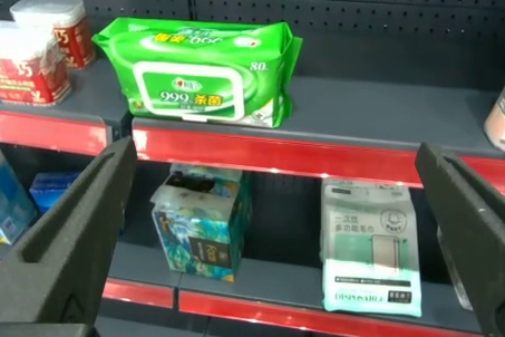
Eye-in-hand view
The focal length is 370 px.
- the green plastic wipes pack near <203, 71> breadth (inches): 4.1
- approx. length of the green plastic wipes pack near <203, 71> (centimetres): 18.1
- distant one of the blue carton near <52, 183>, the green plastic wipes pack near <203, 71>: blue carton
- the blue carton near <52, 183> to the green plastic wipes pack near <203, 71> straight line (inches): 19.2
